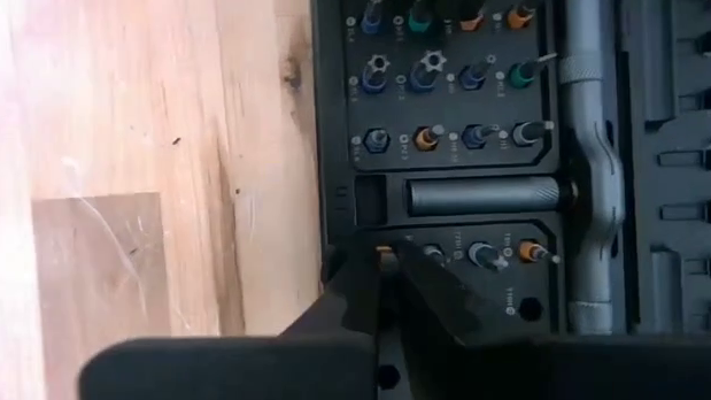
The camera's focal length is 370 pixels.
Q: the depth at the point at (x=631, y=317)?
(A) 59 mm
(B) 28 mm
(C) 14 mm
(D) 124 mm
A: D
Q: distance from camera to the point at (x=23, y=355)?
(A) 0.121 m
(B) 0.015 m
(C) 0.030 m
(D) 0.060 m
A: A
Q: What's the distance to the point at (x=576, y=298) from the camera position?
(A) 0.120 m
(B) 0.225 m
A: A
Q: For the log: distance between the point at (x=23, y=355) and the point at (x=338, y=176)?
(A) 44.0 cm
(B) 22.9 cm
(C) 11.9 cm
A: C
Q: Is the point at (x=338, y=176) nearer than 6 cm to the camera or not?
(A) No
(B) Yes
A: A
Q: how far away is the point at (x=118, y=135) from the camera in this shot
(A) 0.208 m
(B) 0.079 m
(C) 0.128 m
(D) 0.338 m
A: C
